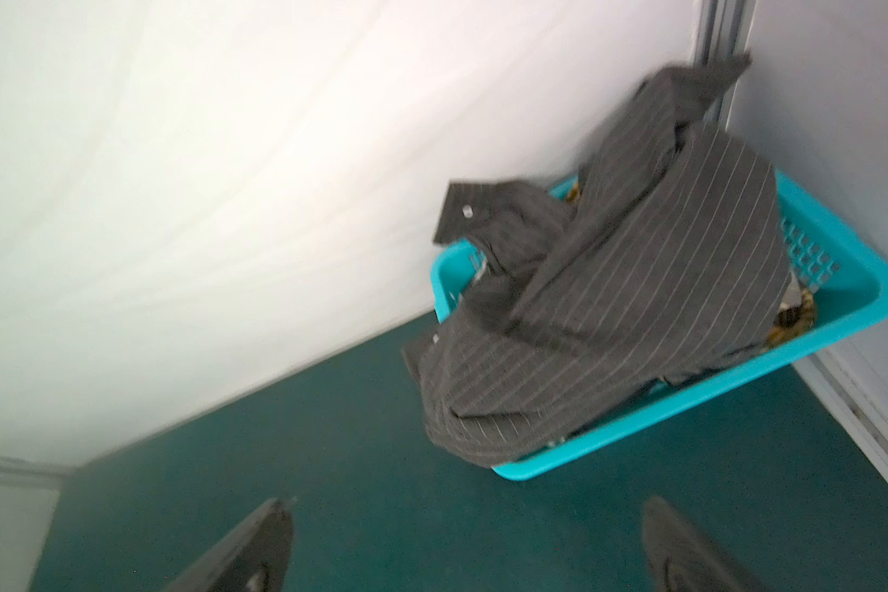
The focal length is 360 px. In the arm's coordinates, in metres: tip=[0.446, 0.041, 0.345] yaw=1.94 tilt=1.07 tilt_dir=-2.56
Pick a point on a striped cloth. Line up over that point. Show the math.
Striped cloth: at (630, 288)
Spot straight below the gripper: (574, 547)
Offset right in the picture ≈ 0.088 m
Offset up in the picture ≈ 0.163 m
Picture right, in the arm's axes = (cos(yaw), sin(yaw)) = (cos(1.94), sin(1.94)) = (-0.361, 0.933)
Picture up, in the arm's axes = (-sin(yaw), cos(yaw)) = (-0.933, -0.361)
Move = offset right × picture right + offset up × picture up = 0.088 × (-0.361, 0.933) + 0.163 × (-0.933, -0.361) = (-0.184, 0.023) m
New position = tip + move = (0.446, 0.041) + (-0.184, 0.023) = (0.262, 0.064) m
Length of the move = √((-0.184)² + 0.023²) = 0.185 m
Lined up before moving (within 0.02 m)? 0.185 ≥ 0.02, so no
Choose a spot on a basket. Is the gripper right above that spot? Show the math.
Basket: at (838, 265)
Spot straight below the gripper: (574, 547)
Offset right in the picture ≈ 0.240 m
Offset up in the picture ≈ 0.170 m
Picture right, in the arm's axes = (cos(yaw), sin(yaw)) = (cos(1.94), sin(1.94)) = (-0.361, 0.933)
Picture up, in the arm's axes = (-sin(yaw), cos(yaw)) = (-0.933, -0.361)
Move = offset right × picture right + offset up × picture up = 0.240 × (-0.361, 0.933) + 0.170 × (-0.933, -0.361) = (-0.245, 0.163) m
New position = tip + move = (0.446, 0.041) + (-0.245, 0.163) = (0.201, 0.204) m
Length of the move = √((-0.245)² + 0.163²) = 0.294 m
Lined up (within 0.02 m)? 0.294 ≥ 0.02, so no
